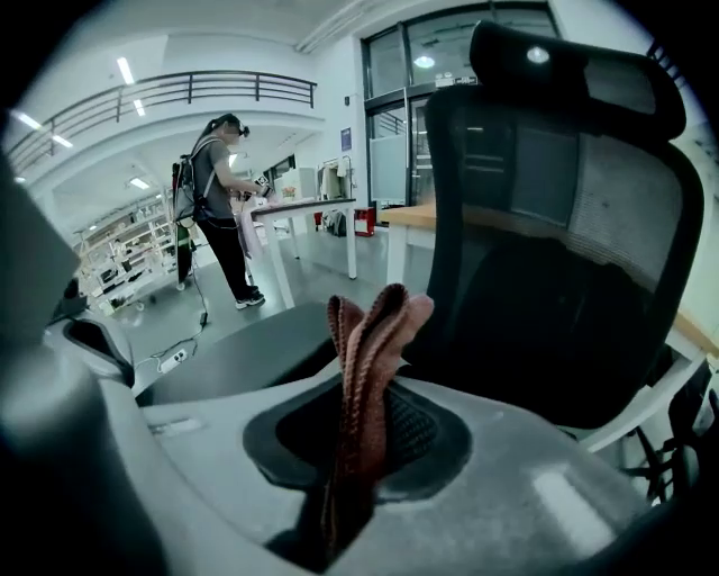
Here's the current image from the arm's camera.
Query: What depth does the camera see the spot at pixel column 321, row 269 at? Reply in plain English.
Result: From where the picture was taken, the spot at pixel column 321, row 269 is about 1.87 m away.
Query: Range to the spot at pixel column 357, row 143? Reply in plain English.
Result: The spot at pixel column 357, row 143 appears at a camera distance of 2.48 m.
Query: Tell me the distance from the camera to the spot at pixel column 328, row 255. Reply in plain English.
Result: Relative to the camera, the spot at pixel column 328, row 255 sits at a depth of 2.23 m.
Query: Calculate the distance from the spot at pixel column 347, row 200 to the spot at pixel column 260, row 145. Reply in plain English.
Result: Straight-line distance, the spot at pixel column 347, row 200 to the spot at pixel column 260, row 145: 4.07 m.
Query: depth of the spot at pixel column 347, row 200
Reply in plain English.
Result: The estimated depth of the spot at pixel column 347, row 200 from the camera is 1.22 m.
